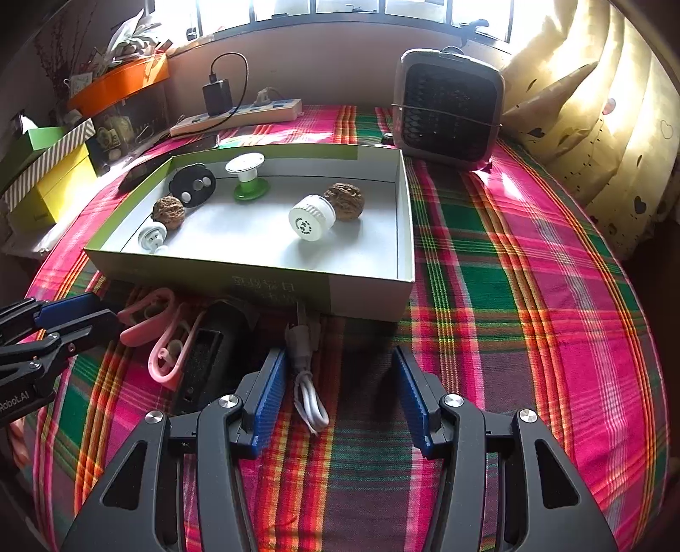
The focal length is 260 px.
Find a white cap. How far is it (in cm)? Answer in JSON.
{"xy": [310, 218], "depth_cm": 16.0}
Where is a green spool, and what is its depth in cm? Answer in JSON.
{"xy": [249, 178], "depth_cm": 20.1}
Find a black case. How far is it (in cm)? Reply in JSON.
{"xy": [208, 361], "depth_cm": 10.4}
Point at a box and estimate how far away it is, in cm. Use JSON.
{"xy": [297, 292], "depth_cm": 12.8}
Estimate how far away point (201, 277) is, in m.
0.13
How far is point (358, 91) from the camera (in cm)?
44.0
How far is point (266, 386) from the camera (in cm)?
8.6
